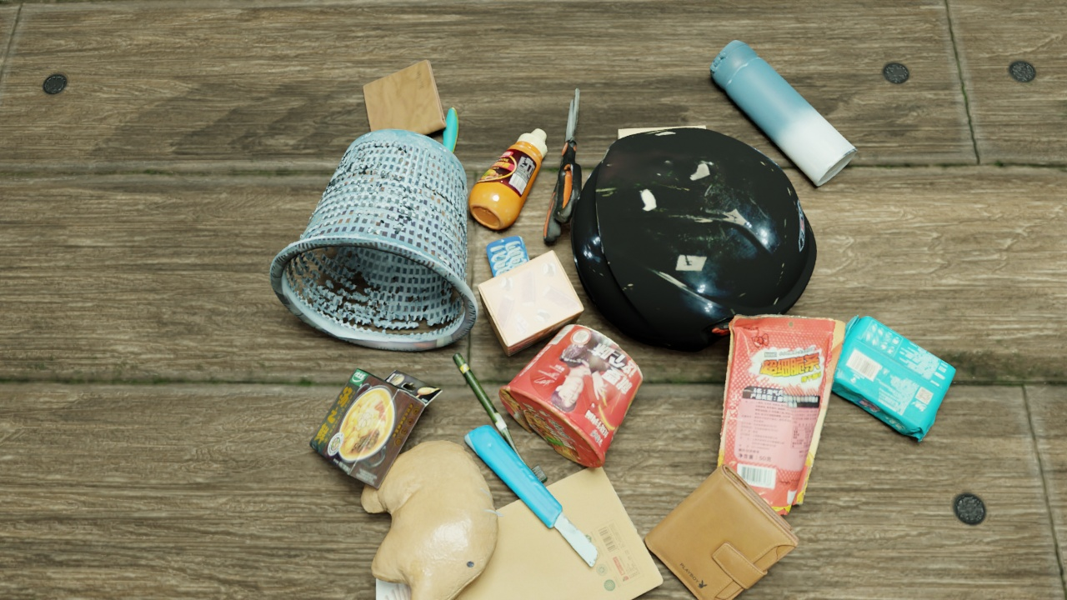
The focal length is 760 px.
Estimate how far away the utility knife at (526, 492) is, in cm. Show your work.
Opposite edges: (473, 429), (596, 561)
Real size parallel to the image plane ~ 19.9 cm
Apparent size = sqrt((596 - 473)**2 + (561 - 429)**2) = 180 px
Distance from the camera = focal length * real size / apparent size = 760 * 19.9 / 180 = 84.0 cm
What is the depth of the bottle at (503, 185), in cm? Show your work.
Opposite edges: (536, 128), (489, 228)
Real size parallel to the image plane ~ 14.1 cm
Apparent size = sqrt((536 - 489)**2 + (228 - 128)**2) = 110 px
Distance from the camera = focal length * real size / apparent size = 760 * 14.1 / 110 = 97.4 cm
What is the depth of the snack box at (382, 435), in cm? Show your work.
Opposite edges: (403, 373), (340, 469)
Real size parallel to the image plane ~ 12.8 cm
Apparent size = sqrt((403 - 340)**2 + (469 - 373)**2) = 115 px
Distance from the camera = focal length * real size / apparent size = 760 * 12.8 / 115 = 84.6 cm
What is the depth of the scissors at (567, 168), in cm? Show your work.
Opposite edges: (579, 92), (547, 245)
Real size parallel to the image plane ~ 20.1 cm
Apparent size = sqrt((579 - 547)**2 + (245 - 92)**2) = 156 px
Distance from the camera = focal length * real size / apparent size = 760 * 20.1 / 156 = 97.9 cm
